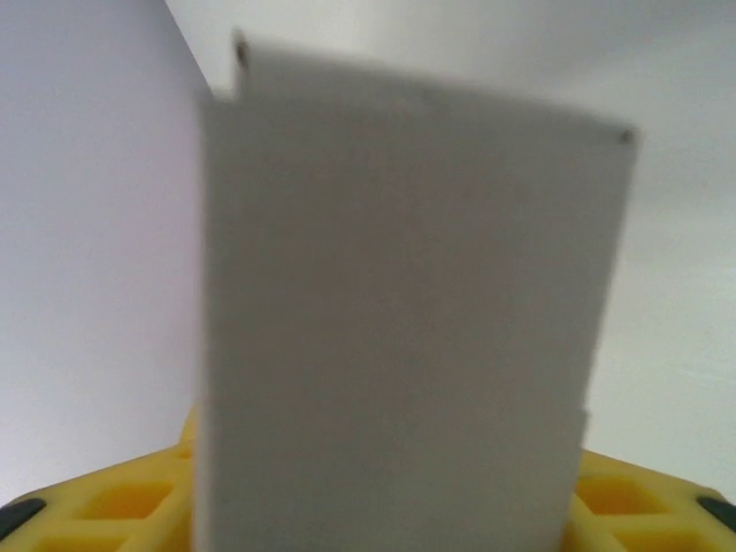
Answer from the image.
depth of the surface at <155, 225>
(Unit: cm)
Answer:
69.4 centimeters.
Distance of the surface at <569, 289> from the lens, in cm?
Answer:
5.7 centimeters.
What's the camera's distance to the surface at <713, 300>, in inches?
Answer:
6.9 inches.
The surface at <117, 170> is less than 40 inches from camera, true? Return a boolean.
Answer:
True
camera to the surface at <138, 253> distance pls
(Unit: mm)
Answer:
688 millimeters.
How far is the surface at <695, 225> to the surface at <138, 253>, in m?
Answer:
0.708 meters.
